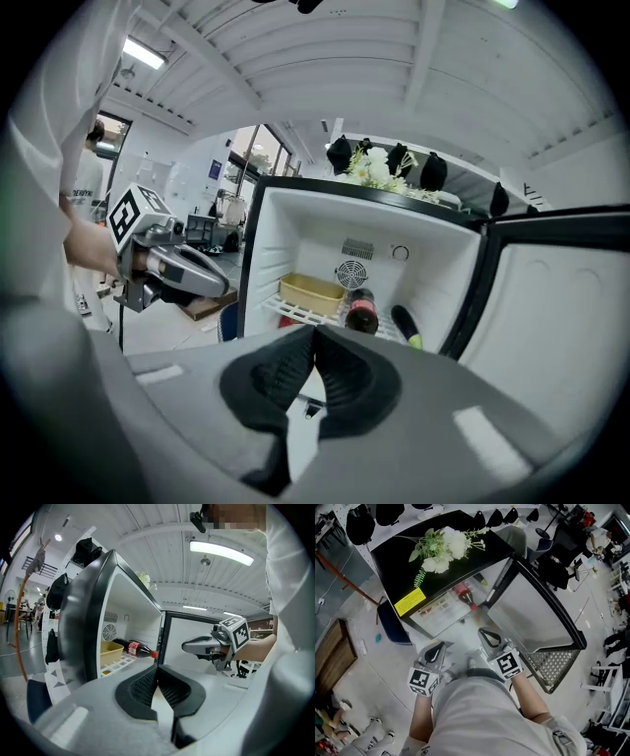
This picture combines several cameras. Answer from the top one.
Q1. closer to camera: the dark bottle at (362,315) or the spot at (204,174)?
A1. the dark bottle at (362,315)

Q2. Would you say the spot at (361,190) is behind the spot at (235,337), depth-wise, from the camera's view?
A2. no

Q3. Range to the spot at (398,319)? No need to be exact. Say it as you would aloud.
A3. three hundred nineteen millimetres

